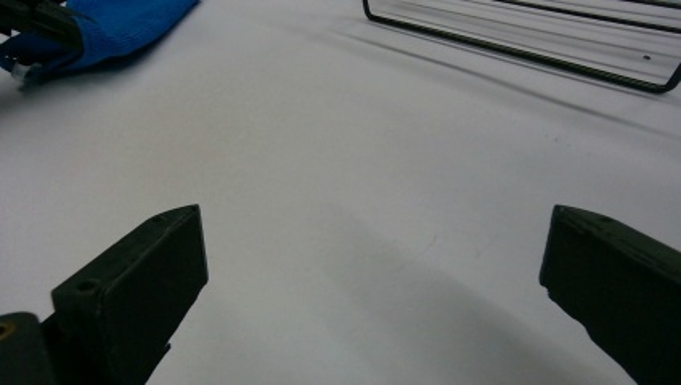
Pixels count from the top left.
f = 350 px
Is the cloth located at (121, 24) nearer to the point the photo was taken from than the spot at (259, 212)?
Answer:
nope
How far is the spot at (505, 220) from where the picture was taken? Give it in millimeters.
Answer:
150mm
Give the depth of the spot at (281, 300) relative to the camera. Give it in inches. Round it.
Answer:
6in
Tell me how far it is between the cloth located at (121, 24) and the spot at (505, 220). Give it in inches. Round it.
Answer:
15in
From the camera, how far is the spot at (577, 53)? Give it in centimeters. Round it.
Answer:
20cm
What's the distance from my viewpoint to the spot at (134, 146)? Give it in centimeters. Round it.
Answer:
24cm
